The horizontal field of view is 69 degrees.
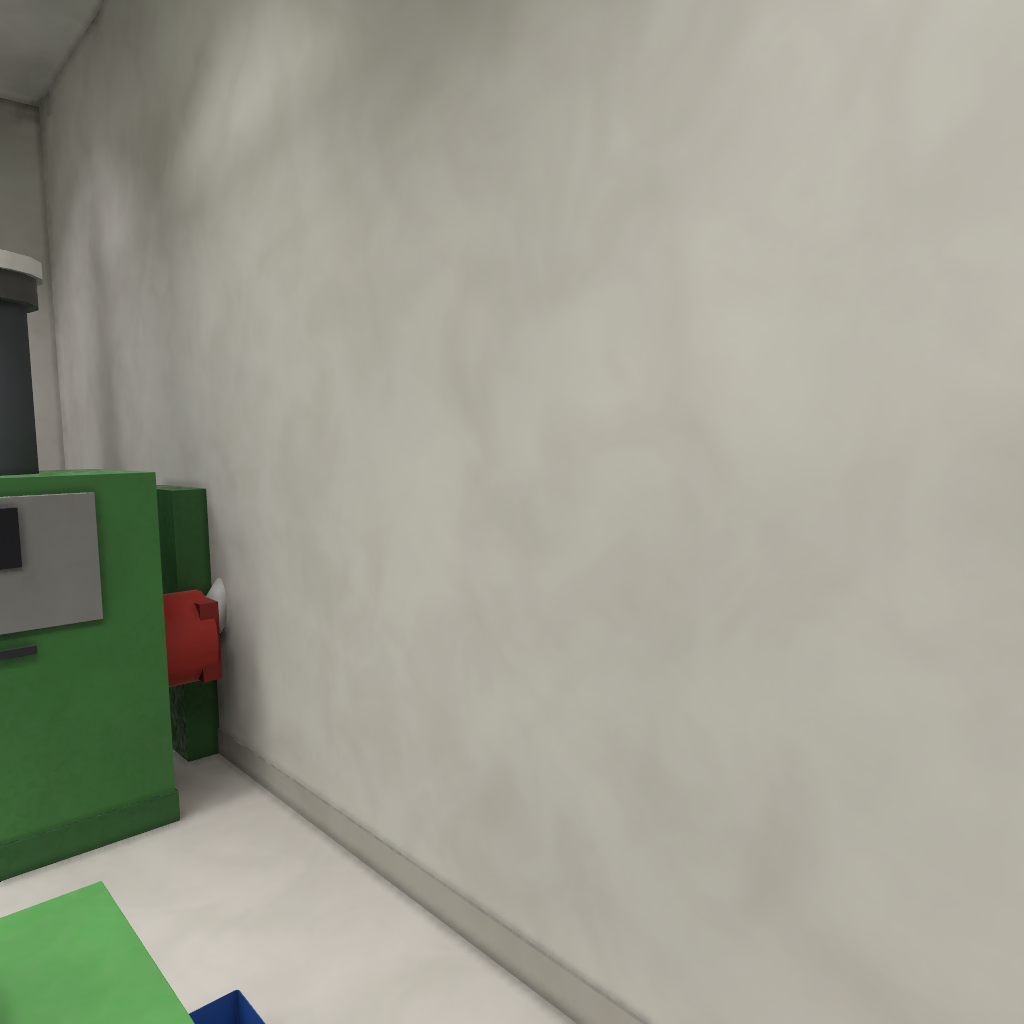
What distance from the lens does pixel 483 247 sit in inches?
75.07

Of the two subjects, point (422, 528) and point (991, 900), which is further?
point (422, 528)

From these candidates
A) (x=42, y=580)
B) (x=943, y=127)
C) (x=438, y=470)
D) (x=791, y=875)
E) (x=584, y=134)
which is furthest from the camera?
(x=42, y=580)

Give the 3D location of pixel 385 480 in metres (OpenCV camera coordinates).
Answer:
(-0.392, -0.098, 2.322)

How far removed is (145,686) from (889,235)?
9.068ft

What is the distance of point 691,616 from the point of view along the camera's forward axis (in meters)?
1.526

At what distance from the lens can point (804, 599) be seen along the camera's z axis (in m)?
1.345

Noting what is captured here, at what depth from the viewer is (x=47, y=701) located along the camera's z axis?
2583 millimetres

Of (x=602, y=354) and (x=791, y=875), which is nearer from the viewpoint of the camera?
(x=791, y=875)

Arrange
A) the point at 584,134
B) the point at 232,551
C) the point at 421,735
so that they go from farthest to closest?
the point at 232,551, the point at 421,735, the point at 584,134

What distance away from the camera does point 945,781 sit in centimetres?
119.4

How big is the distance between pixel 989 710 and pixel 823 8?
1.160 meters

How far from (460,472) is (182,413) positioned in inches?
83.76

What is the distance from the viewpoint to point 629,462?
161.3 centimetres

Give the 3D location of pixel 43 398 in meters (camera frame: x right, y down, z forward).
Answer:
(-3.308, -0.801, 5.290)

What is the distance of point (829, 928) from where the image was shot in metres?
1.357

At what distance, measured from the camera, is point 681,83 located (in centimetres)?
145.0

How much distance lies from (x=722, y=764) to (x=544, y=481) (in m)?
0.740

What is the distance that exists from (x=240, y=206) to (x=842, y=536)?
2630 millimetres

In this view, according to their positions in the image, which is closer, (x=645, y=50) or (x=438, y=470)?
(x=645, y=50)

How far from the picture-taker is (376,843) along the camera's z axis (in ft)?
8.242

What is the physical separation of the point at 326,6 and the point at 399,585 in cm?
183.9

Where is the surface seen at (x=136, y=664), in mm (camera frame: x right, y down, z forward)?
(-1389, 564, 2771)
